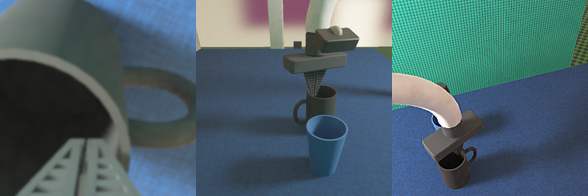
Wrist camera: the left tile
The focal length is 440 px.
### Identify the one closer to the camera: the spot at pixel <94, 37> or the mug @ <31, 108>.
The spot at pixel <94, 37>.

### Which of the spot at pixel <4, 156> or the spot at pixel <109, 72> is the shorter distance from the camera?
The spot at pixel <109, 72>.

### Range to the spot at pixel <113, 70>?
16.4 cm.

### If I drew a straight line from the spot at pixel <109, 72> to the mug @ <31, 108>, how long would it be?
10.2 cm.

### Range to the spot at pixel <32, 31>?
14.9 cm.

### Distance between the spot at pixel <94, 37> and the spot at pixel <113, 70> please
1.8 cm.

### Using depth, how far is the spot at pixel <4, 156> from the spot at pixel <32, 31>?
7.3 cm.

